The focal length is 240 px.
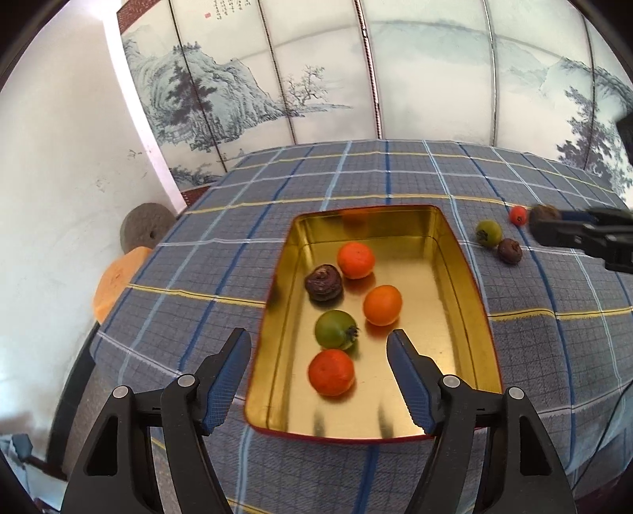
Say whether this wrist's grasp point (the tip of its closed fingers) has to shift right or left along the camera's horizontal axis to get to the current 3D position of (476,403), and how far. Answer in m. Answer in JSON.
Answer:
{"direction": "right", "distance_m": 0.051}

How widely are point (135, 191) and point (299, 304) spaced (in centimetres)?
167.7

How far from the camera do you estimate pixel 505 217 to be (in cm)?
29.0

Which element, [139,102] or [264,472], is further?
[139,102]

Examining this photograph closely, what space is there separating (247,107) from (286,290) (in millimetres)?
1225

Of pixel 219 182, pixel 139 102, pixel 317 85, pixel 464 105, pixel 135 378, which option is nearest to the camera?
pixel 135 378

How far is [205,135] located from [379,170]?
1.242 m

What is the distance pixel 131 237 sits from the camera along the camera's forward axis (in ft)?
3.945

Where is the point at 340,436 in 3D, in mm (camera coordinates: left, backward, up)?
(-18, -157, -131)

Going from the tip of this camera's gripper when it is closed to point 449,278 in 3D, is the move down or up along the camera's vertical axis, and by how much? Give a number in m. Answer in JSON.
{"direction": "up", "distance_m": 0.024}

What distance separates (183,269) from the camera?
0.345 m

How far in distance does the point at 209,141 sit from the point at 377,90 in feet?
3.351

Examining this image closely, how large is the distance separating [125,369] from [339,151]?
63.7 cm

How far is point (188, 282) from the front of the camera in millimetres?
319

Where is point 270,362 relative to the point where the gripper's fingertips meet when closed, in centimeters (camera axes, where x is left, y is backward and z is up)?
(3.9, -6.1, -4.5)

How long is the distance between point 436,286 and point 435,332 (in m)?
0.056

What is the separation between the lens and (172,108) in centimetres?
105.1

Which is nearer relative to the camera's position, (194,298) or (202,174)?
(194,298)

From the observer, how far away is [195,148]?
4.162ft

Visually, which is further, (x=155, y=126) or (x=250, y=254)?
(x=155, y=126)

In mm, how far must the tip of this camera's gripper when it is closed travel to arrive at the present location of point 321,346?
95

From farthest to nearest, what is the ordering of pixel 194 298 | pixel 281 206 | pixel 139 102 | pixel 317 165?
pixel 139 102 > pixel 317 165 > pixel 281 206 > pixel 194 298

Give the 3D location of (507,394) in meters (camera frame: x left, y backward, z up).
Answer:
(-0.068, -0.058, -0.045)

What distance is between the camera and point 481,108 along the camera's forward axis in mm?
633

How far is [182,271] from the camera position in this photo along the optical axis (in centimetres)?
34.1

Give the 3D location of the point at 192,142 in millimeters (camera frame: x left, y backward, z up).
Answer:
(787, -1235, 792)

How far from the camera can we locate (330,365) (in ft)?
0.559
